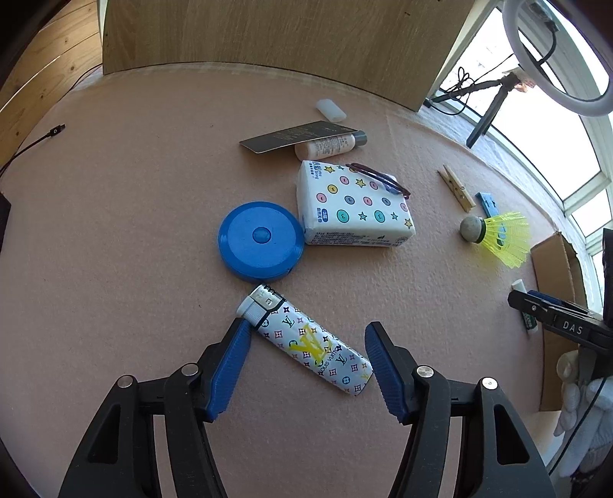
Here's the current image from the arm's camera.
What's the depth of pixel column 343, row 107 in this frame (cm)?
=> about 23.1 cm
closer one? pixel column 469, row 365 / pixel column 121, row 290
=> pixel column 121, row 290
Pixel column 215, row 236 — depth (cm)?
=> about 13.6 cm
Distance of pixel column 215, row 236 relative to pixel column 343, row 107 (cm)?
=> about 21.5 cm
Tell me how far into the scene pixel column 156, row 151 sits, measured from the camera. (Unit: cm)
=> about 14.9 cm
